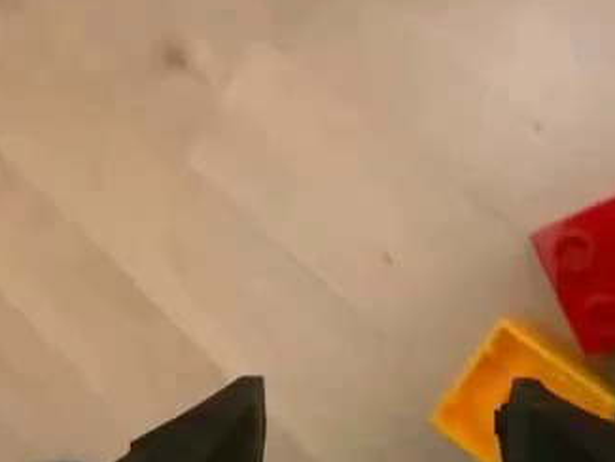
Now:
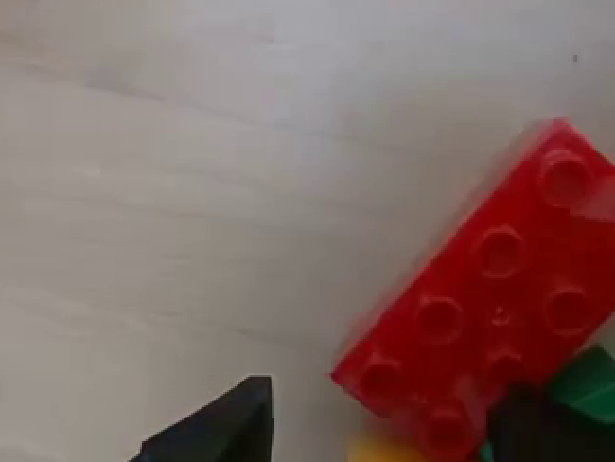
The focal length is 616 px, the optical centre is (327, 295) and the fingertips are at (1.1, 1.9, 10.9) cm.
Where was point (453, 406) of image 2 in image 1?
out of view
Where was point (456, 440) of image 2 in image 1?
[608, 322]
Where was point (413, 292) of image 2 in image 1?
out of view
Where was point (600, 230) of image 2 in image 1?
out of view
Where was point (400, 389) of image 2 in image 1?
[582, 264]
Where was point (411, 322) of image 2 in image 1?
out of view
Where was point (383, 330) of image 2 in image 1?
[594, 210]
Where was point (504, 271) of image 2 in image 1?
out of view
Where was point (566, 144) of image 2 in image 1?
out of view
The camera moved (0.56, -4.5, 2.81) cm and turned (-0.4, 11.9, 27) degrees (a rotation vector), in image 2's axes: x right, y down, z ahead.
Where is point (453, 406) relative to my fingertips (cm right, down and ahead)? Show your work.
Same point in image 1: out of view, so can't triangulate
Estimated depth ≈ 11.9 cm
Right of the camera = (x - centre x) · depth / focal length = (453 - 327) · 11.9 / 616 = 2.4 cm
Down from the camera = (y - centre y) · depth / focal length = (406 - 295) · 11.9 / 616 = 2.1 cm
Offset = (right, down, depth) - fingertips = (2.4, 2.1, 11.9) - (1.1, 1.9, 10.9) = (1.3, 0.2, 1.0) cm
Between the fingers? maybe
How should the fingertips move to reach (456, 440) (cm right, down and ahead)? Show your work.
Same point in image 1: (608, 322)
Lens distortion: small
Without the rotation = (608, 322) rotated by (0.4, -11.9, -27) degrees = (451, 223)
Shift in y = 223 - 440 = -217 px
Pixels from centre = 223 - 295 = -72 px
Depth = (focal length · move down - pixels from centre · move ahead) / shift = (616 · (-4.5) - (-72) · 2.81) / (-217) = (-2772 - (-202.32)) / (-217) = -2569.68 / (-217) = 11.8 cm
Right of the camera = (x - centre x) · depth / focal length = (456 - 327) · 11.8 / 616 = 2.5 cm
Down from the camera = (y - centre y) · depth / focal length = (440 - 295) · 11.8 / 616 = 2.8 cm
Offset = (right, down, depth) - fingertips = (2.5, 2.8, 11.8) - (1.1, 1.9, 10.9) = (1.4, 0.9, 0.9) cm
Between the fingers? maybe
